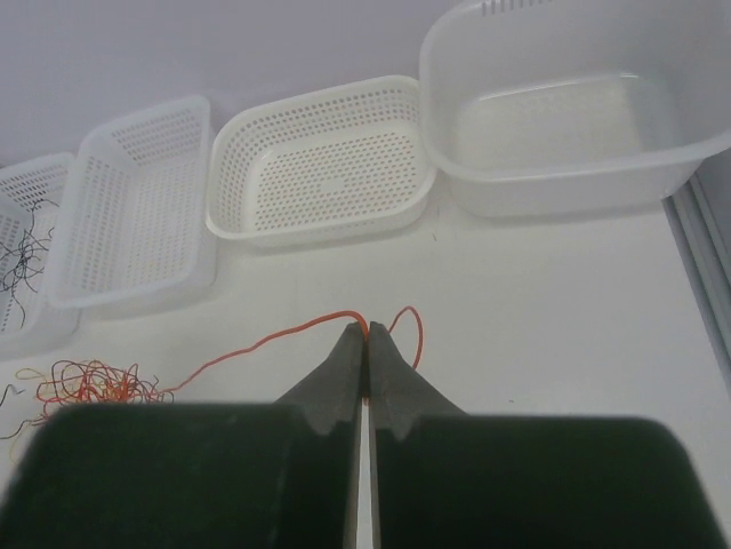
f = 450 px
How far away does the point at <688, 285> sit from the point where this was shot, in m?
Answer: 0.526 m.
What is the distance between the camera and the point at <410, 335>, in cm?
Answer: 59.3 cm.
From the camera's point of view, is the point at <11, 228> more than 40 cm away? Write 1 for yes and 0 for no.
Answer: 1
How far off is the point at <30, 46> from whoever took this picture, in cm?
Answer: 64.5 cm.
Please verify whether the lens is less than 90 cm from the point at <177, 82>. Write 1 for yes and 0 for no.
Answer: 1
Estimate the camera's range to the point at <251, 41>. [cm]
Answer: 64.7 cm.
